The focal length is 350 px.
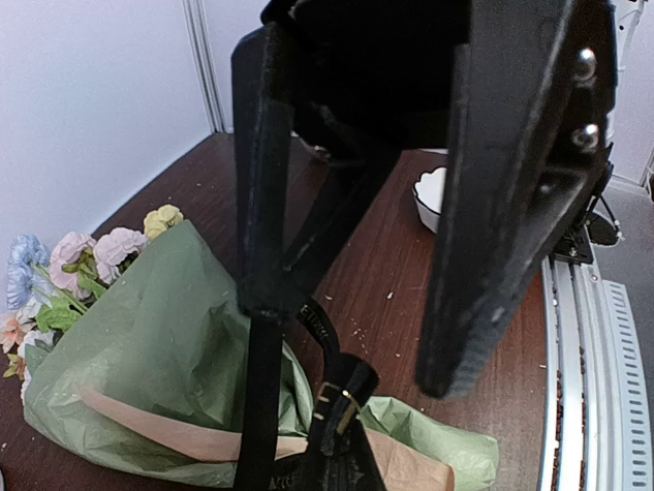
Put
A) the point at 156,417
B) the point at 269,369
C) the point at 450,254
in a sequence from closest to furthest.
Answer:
the point at 450,254 < the point at 156,417 < the point at 269,369

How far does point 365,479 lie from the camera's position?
6.1 cm

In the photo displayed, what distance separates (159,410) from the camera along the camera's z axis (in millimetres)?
239

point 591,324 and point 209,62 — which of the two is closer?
point 591,324

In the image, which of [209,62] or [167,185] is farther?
[209,62]

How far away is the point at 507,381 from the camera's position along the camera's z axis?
0.285 metres

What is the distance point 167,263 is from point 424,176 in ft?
1.173

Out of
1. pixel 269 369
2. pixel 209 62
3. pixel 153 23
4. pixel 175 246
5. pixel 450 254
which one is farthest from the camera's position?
pixel 209 62

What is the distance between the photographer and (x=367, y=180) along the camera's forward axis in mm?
110

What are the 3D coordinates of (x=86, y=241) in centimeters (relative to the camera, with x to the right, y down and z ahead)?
(-27.1, -0.7, 32.8)

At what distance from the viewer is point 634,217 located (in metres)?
0.439

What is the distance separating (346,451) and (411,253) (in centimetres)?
37.0

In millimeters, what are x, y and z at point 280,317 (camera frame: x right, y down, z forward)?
(-12, 18, 85)

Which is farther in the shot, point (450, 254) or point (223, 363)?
point (223, 363)

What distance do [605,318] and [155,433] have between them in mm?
466

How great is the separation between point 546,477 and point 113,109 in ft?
2.709

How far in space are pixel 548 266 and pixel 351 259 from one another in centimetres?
25.8

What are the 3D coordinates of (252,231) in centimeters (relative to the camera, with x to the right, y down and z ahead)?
(-1.7, -0.3, 7.8)

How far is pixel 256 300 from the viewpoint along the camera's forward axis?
7.9 centimetres

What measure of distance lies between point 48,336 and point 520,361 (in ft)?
1.626

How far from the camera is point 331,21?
74 mm

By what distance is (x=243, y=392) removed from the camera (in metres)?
0.257

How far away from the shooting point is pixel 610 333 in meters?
0.297
